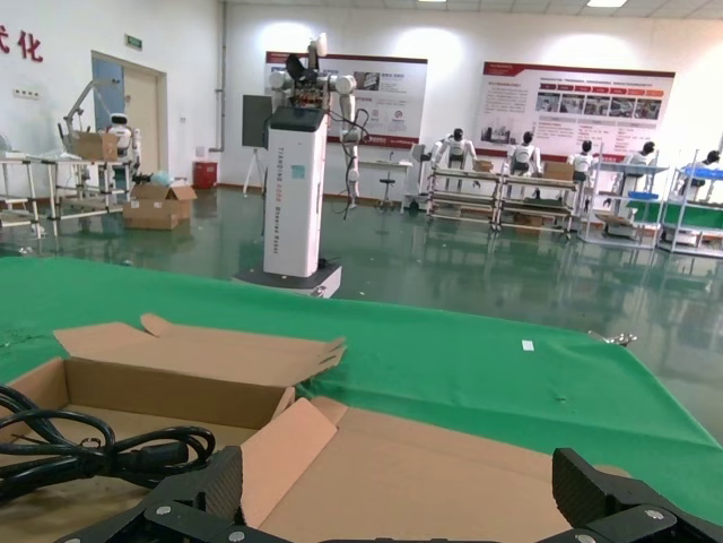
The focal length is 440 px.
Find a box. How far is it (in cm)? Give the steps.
Pixel: (92, 146)
Edge pixels: (95, 132), (95, 161)
Size in the image = 161 - 132 = 29 px
Real size ~ 28.7 cm
Depth = focal length * real size / size in the image = 440 * 28.7 / 29 = 435.4 cm
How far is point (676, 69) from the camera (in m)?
5.62
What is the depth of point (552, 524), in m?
0.34
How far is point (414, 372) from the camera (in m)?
0.59
